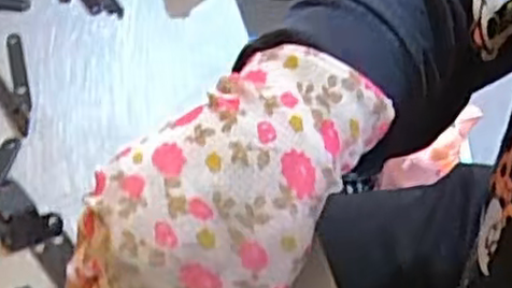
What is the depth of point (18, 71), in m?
0.421
